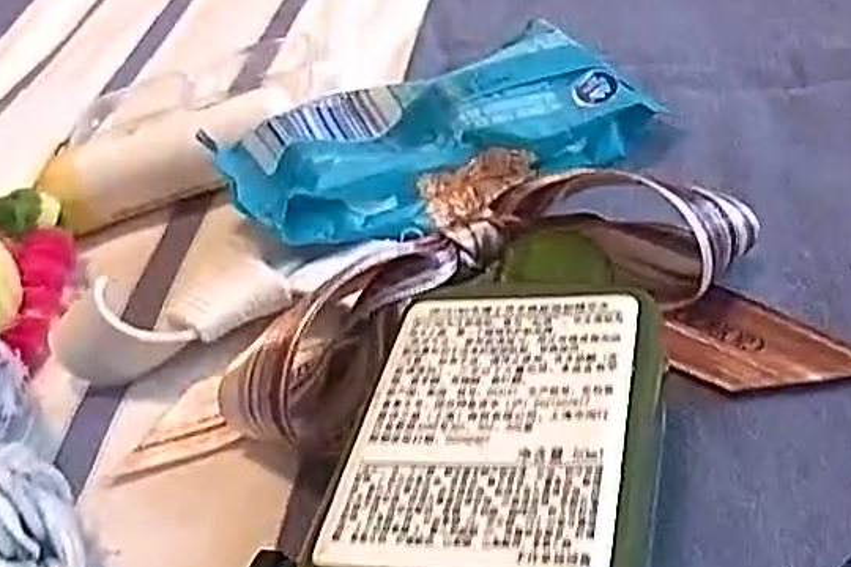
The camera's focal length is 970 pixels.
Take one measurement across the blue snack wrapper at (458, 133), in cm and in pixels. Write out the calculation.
Physical size ~ 8.6 cm
Edge pixels: (242, 212), (623, 74)
Size in pixels = sqrt((623 - 242)**2 + (212 - 74)**2) = 405 px
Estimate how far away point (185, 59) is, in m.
0.281
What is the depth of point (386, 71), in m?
0.251
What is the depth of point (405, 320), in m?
0.141
